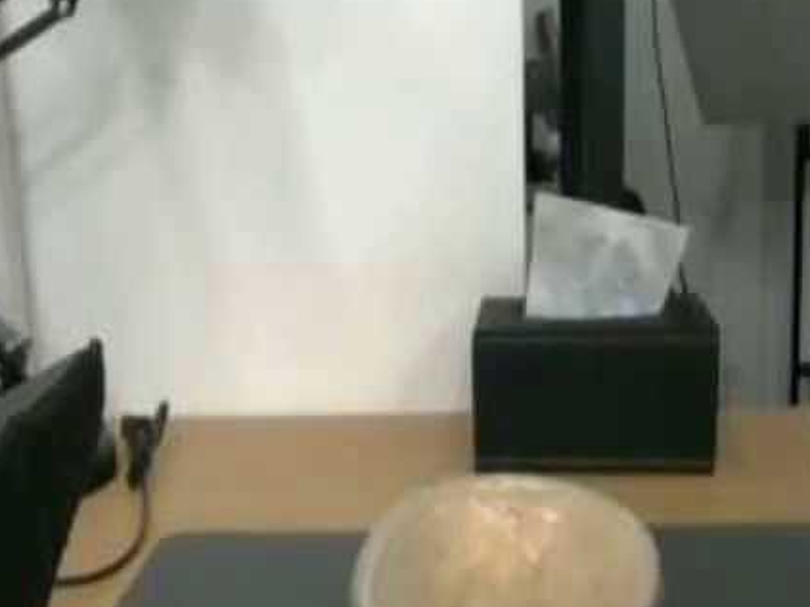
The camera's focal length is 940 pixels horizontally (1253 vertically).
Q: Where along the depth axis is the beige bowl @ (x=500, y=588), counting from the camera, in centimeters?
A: 53.2
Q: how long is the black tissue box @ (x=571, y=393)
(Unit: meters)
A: 0.193
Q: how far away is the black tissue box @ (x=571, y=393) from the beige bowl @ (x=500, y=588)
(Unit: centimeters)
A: 25.8
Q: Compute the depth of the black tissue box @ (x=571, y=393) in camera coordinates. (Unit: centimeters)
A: 76.0
